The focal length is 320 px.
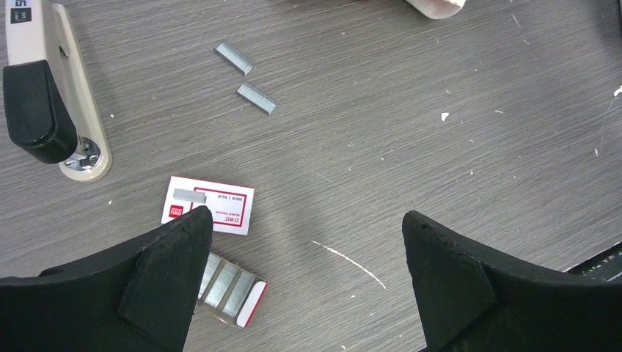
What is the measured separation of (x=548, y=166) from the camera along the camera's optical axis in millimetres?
333

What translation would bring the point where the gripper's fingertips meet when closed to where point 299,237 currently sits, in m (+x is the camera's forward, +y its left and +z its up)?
(0.128, 0.007, -0.034)

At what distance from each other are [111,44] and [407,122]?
27.9 centimetres

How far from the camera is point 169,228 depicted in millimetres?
111

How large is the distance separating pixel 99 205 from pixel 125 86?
0.337 feet

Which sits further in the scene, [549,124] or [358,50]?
[549,124]

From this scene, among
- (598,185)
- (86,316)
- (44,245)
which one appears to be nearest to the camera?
(86,316)

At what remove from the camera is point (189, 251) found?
0.119 metres

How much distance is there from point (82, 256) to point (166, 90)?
0.151 meters

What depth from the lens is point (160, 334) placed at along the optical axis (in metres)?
0.097

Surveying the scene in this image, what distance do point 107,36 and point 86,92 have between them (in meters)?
0.056

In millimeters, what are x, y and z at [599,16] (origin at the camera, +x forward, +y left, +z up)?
(377, -346, 194)

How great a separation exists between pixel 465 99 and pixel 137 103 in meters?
0.315

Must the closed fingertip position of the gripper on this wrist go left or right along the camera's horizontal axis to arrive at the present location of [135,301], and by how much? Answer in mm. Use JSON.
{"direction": "left", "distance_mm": 44}

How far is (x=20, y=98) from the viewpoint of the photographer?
0.644 ft

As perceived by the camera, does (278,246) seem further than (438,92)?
No

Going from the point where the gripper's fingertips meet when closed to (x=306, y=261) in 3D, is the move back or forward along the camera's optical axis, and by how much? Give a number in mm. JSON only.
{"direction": "forward", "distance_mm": 126}

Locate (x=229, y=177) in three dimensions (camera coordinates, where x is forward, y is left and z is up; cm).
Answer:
(27.4, 7.0, 0.0)

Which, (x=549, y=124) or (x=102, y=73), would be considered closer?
(x=102, y=73)

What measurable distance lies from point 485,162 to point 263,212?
0.228 metres

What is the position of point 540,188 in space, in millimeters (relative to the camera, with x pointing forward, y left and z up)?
(327, -240, -11)

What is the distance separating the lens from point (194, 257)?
0.124 metres

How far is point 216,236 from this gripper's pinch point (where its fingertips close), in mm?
143

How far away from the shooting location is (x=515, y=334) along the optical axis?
0.220 feet

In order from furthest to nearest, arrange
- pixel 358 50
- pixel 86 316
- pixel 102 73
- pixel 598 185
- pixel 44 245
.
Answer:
1. pixel 598 185
2. pixel 358 50
3. pixel 102 73
4. pixel 44 245
5. pixel 86 316

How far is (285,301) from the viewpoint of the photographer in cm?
26.8

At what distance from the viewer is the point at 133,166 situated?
26.2 centimetres
